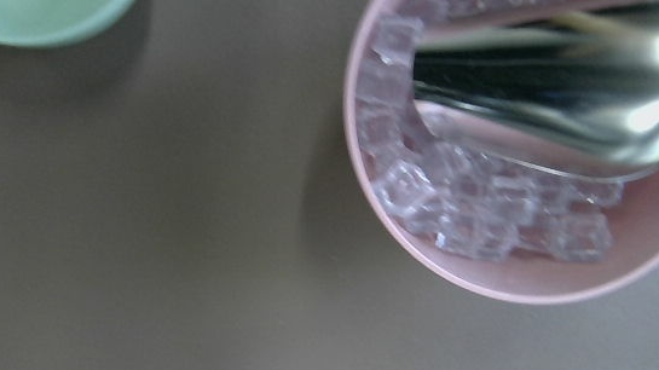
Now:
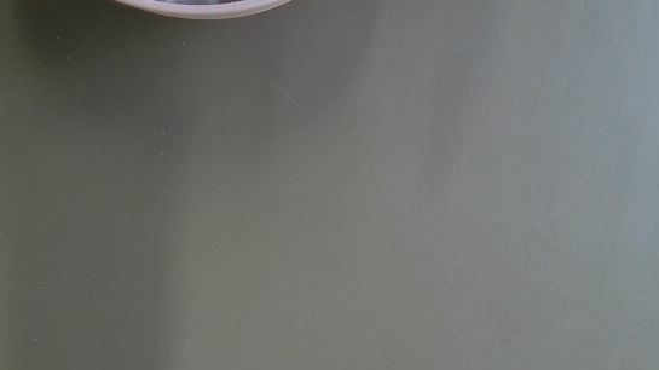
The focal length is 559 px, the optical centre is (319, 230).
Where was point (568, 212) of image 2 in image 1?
out of view
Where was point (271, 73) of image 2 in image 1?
hidden
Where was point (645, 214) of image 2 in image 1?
out of view
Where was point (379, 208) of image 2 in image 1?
out of view
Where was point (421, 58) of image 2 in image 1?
[640, 278]
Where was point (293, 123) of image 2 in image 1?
[529, 333]
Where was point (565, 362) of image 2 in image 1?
out of view
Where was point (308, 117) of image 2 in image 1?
[543, 328]
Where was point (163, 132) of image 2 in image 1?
[419, 340]
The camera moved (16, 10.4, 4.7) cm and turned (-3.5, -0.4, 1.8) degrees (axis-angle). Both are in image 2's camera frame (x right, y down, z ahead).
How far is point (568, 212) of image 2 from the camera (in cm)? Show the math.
Same point in image 1: out of view, so can't triangulate
Depth by eye ≈ 34.7 cm
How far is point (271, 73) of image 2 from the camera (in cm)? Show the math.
Same point in image 1: hidden, so can't triangulate
Depth by eye ≈ 32.5 cm
